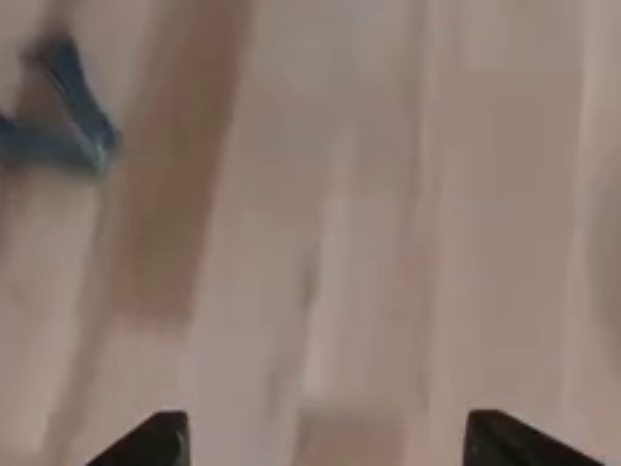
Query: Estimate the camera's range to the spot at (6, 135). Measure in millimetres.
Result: 320 mm
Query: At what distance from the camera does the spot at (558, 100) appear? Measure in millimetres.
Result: 351 mm
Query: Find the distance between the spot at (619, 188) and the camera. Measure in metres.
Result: 0.337 m
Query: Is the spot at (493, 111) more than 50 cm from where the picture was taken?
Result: no
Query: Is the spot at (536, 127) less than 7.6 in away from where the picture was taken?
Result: no
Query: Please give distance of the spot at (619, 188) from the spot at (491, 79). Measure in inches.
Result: 2.6 in
